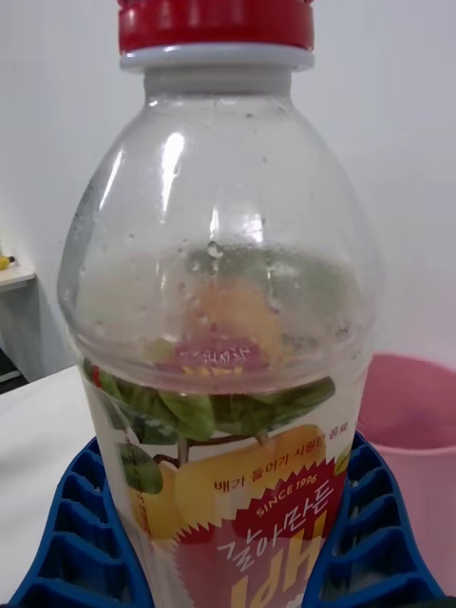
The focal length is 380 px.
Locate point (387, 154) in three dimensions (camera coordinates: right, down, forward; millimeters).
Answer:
(172, -161, 391)

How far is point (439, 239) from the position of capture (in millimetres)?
377

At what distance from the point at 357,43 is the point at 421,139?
12.3 centimetres

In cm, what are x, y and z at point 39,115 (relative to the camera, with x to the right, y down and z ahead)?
(-54.7, -56.7, 109.2)

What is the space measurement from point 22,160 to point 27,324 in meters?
1.005

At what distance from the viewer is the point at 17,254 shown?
1782mm

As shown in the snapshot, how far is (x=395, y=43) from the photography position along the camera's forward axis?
0.356 meters

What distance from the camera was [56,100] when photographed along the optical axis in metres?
0.971

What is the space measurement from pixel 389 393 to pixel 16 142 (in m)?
1.475

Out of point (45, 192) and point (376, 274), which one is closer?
point (376, 274)

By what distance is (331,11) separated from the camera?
0.393m

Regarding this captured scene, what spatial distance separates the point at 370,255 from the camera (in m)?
0.440

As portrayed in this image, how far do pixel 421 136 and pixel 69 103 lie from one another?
872mm

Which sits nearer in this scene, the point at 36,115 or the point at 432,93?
the point at 432,93

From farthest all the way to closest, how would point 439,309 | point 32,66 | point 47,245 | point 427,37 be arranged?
point 47,245, point 32,66, point 439,309, point 427,37

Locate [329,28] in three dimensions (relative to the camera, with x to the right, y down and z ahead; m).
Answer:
(0.114, -0.302, 0.399)

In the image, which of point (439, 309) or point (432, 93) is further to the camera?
point (439, 309)

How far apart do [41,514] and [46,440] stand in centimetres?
17.9

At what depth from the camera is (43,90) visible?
1018 millimetres

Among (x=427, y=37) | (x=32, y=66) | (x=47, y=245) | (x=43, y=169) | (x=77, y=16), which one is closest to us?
(x=427, y=37)

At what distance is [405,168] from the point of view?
1.254ft

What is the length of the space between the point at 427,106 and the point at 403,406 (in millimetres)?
311

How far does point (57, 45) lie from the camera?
87.7 centimetres
